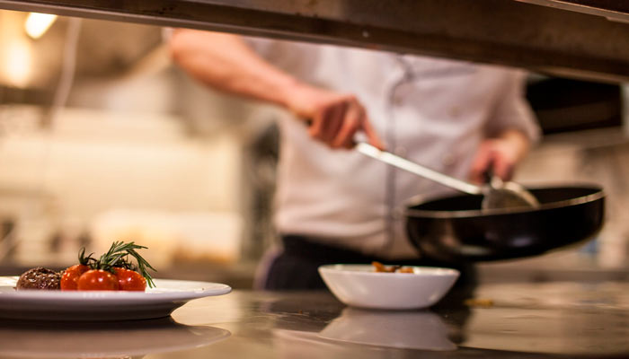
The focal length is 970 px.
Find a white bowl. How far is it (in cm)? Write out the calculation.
Location: (387, 285)
Endpoints: (326, 284), (450, 287)
Size in the image = sqrt((450 - 326)^2 + (287 - 284)^2) = 124 px
Physical size ≈ 13.7 cm
Distance from the camera = focal length * physical size / size in the image = 970 * 13.7 / 124 = 107.2 cm
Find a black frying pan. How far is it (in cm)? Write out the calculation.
Location: (504, 224)
Endpoints: (409, 235), (603, 214)
Size in the image = sqrt((603 - 409)^2 + (235 - 214)^2) = 195 px
Physical size ≈ 23.9 cm
Distance from the camera = focal length * physical size / size in the image = 970 * 23.9 / 195 = 118.9 cm
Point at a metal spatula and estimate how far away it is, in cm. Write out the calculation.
Location: (489, 190)
Endpoints: (356, 147), (537, 205)
Size in the image = sqrt((537 - 356)^2 + (205 - 147)^2) = 190 px
Physical size ≈ 26.0 cm
Distance from the camera = focal length * physical size / size in the image = 970 * 26.0 / 190 = 132.7 cm
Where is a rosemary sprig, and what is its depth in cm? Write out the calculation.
Location: (121, 259)
Endpoints: (81, 251), (156, 270)
Size in the image = sqrt((156 - 81)^2 + (270 - 251)^2) = 77 px
Physical size ≈ 7.9 cm
Distance from the camera = focal length * physical size / size in the image = 970 * 7.9 / 77 = 99.5 cm
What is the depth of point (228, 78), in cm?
147.5
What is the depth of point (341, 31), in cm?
107.3
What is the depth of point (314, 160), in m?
1.612
